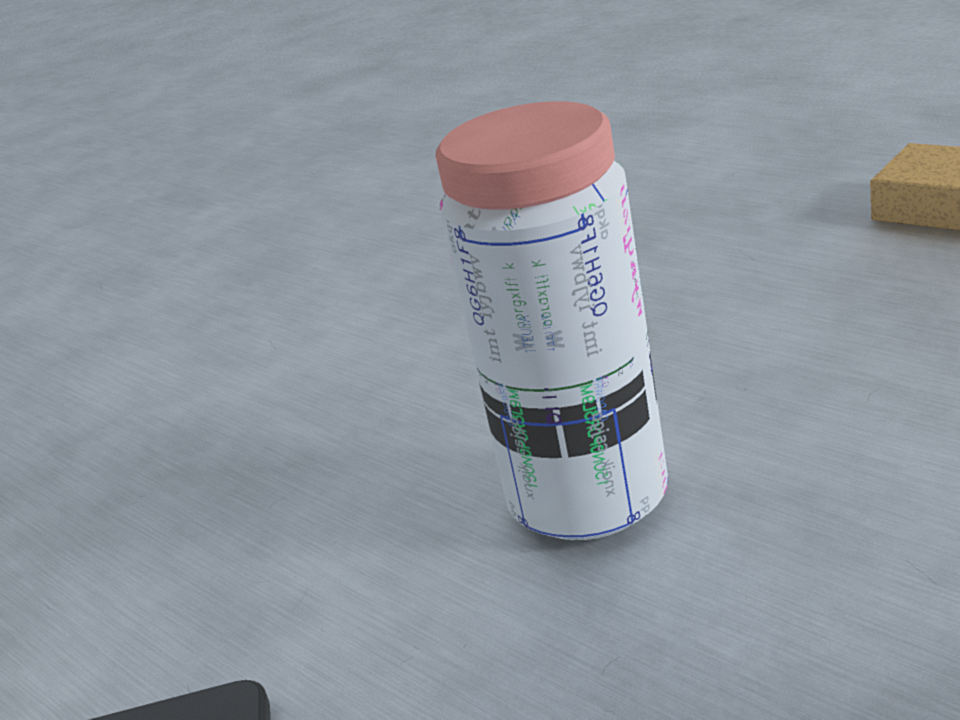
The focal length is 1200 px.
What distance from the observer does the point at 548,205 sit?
0.367 metres

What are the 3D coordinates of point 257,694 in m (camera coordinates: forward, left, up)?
(0.387, 0.072, -0.108)

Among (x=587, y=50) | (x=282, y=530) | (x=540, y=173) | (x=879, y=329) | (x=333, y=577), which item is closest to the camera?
(x=540, y=173)

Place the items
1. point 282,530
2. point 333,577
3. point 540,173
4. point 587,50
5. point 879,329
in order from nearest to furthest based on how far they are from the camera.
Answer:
point 540,173, point 333,577, point 282,530, point 879,329, point 587,50

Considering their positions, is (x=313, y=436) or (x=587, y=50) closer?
(x=313, y=436)

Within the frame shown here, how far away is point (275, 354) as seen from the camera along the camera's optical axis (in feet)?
1.990

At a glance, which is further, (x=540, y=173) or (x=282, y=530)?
(x=282, y=530)

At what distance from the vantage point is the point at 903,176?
59.1 cm

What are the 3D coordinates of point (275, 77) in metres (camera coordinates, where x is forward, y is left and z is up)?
(1.065, 0.182, 0.251)

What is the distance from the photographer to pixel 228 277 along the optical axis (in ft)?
2.303

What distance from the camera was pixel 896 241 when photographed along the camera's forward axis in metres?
0.583

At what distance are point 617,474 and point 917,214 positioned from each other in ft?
0.871

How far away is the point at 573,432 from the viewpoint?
40.4cm

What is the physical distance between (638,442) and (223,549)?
6.78 inches

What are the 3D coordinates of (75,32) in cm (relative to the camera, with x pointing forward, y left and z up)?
(141.1, 47.7, 38.6)

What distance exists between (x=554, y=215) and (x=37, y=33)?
126.9 cm

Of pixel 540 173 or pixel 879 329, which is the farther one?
pixel 879 329

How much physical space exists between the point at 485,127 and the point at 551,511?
0.445ft

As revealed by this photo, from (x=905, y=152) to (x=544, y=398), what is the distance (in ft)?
1.037

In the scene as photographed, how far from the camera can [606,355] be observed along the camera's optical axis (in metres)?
0.393

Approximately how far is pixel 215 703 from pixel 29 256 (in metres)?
0.496

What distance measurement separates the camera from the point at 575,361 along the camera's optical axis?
390 millimetres

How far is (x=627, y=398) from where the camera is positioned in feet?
1.330
